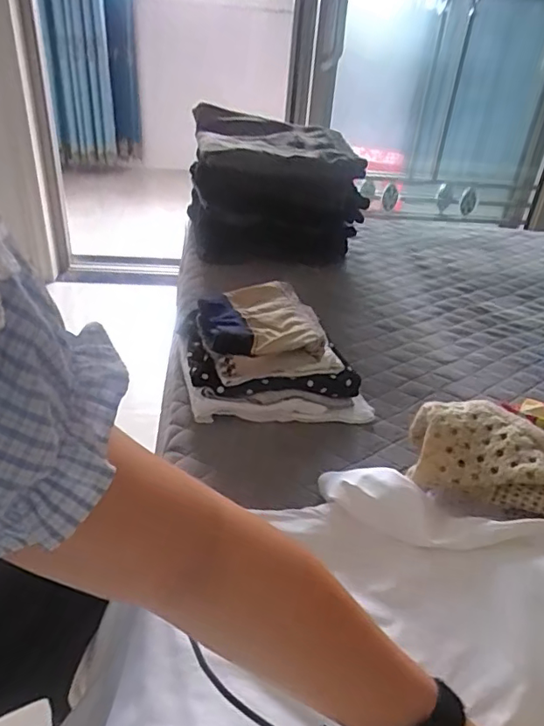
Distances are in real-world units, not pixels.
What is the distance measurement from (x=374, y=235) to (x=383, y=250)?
12.7 centimetres

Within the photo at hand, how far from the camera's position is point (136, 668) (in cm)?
45.5

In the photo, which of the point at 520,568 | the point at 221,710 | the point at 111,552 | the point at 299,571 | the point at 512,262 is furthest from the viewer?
the point at 512,262

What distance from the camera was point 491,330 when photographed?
1.029 m

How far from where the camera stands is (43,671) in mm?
533

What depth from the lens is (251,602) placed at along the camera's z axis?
29.3 centimetres

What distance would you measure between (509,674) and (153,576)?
331mm

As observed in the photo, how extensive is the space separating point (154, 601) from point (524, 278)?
3.978 feet

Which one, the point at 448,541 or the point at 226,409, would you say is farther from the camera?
the point at 226,409

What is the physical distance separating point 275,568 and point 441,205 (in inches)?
90.53

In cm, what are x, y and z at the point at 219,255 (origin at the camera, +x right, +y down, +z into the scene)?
(-11.2, -23.1, 114.1)

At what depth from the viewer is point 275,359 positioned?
707 millimetres

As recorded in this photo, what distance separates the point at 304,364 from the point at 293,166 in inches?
22.02

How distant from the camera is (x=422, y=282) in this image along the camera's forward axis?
1.166 meters

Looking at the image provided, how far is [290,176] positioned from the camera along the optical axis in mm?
1095

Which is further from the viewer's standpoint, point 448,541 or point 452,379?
point 452,379

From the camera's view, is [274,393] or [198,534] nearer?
[198,534]

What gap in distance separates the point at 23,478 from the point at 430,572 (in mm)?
432

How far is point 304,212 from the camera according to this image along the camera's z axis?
1.111m

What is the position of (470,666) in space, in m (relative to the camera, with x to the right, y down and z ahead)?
(0.168, 0.255, 0.446)

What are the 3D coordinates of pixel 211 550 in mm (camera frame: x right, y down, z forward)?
(-33, 101, 284)

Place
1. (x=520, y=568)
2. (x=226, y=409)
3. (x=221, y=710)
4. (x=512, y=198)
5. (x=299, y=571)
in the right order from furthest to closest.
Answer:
(x=512, y=198) > (x=226, y=409) > (x=520, y=568) > (x=221, y=710) > (x=299, y=571)

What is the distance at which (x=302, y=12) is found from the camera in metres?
2.136
